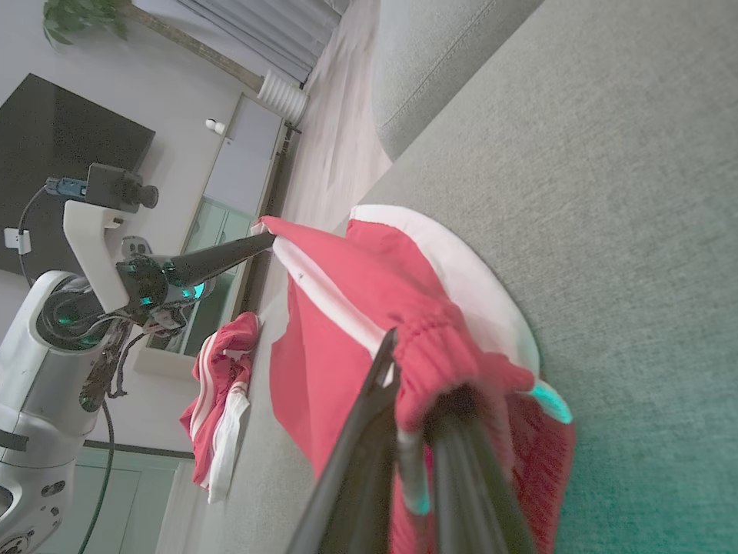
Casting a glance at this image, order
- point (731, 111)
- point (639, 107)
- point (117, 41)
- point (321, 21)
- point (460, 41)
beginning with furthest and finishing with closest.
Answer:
point (321, 21) → point (117, 41) → point (460, 41) → point (639, 107) → point (731, 111)

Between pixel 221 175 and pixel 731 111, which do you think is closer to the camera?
pixel 731 111

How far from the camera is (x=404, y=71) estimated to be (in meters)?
0.519

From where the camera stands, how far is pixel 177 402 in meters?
2.243

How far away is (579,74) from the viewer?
0.182 metres

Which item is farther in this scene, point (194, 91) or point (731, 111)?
point (194, 91)

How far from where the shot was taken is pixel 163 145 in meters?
2.890

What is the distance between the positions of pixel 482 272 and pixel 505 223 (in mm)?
29

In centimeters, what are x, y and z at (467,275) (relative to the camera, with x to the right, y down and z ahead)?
(4.8, -0.1, 18.1)

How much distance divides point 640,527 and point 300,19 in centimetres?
419.6

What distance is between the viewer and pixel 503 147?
0.694 feet

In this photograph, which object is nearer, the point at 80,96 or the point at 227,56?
the point at 80,96

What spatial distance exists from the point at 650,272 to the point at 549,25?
0.623 ft

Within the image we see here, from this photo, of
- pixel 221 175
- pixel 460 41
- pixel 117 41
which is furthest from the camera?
pixel 117 41

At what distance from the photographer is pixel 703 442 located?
0.089 meters

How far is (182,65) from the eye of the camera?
3277mm

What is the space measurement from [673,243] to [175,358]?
2.283 m

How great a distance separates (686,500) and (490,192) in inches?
6.29

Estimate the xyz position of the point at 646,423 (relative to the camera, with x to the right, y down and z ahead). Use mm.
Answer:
(84, 44, 102)

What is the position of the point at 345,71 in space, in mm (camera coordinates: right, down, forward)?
(-144, -1321, 2567)

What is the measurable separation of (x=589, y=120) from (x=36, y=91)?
325.9 cm

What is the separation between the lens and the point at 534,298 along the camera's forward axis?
0.152m

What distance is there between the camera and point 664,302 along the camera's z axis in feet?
0.358
